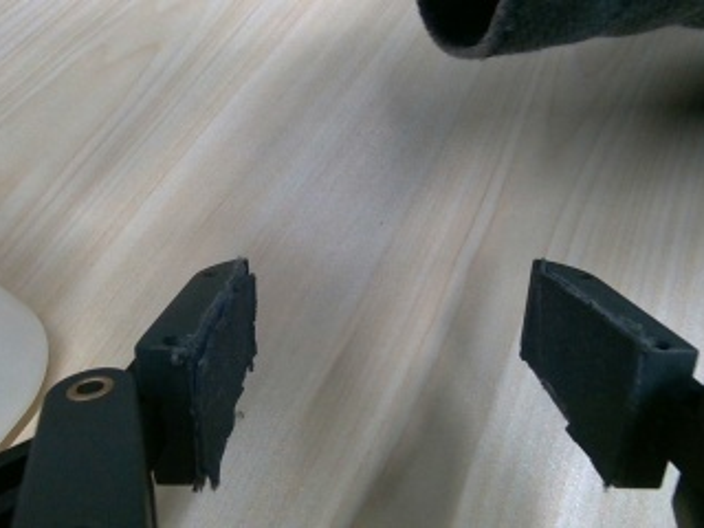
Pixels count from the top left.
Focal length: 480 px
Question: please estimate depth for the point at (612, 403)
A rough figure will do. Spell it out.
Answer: three inches

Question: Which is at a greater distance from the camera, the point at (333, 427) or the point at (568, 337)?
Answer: the point at (333, 427)

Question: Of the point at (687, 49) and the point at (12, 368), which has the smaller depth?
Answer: the point at (12, 368)

